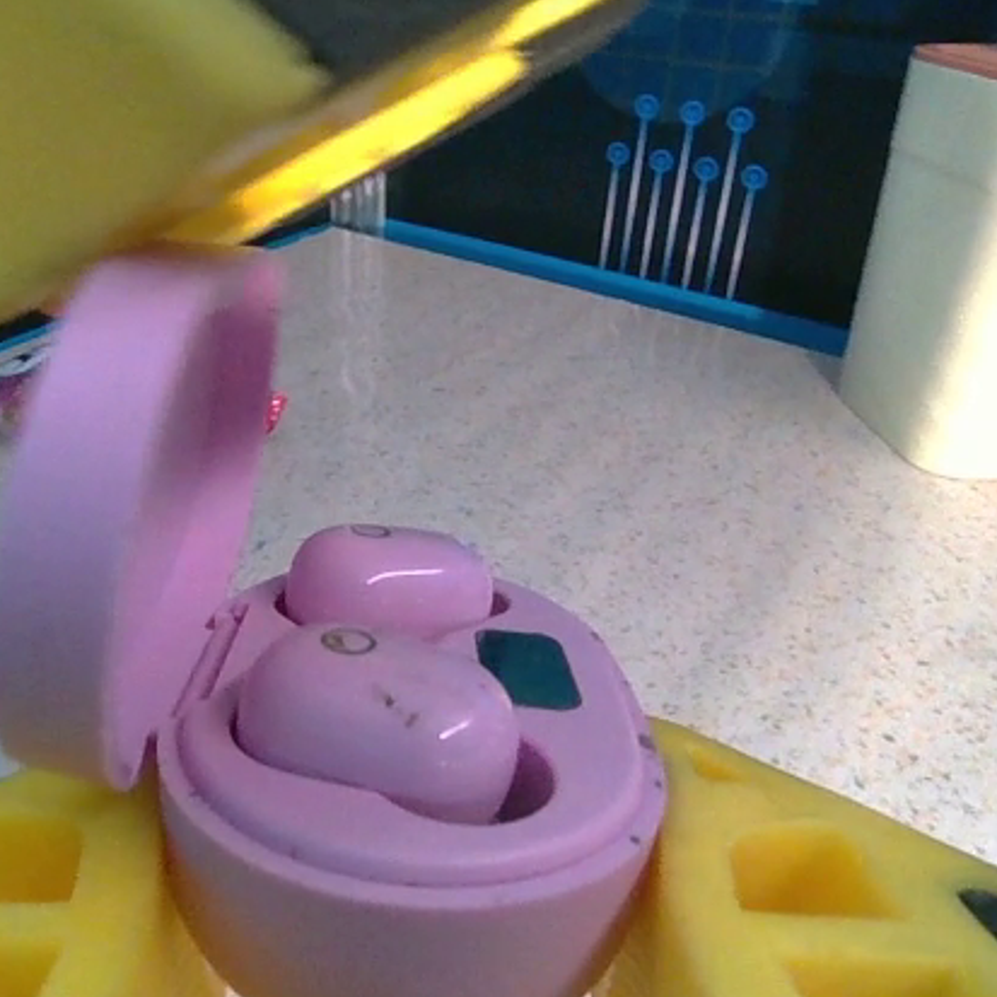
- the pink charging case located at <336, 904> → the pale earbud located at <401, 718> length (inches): 0.5
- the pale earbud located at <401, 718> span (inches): 0.8
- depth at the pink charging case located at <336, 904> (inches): 2.2
